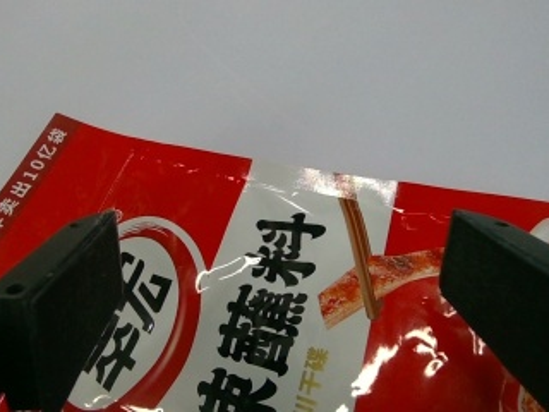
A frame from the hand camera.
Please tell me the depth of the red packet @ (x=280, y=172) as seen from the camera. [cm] About 15.2 cm from the camera.
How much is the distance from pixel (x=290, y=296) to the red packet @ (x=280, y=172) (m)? Best guess: 0.052 m.
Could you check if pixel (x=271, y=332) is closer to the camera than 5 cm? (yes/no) no
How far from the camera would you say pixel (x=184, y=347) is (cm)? Maybe 12.3 cm.
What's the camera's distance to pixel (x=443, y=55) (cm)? Depth: 18.5 cm.
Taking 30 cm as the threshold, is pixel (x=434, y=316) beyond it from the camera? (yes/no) no
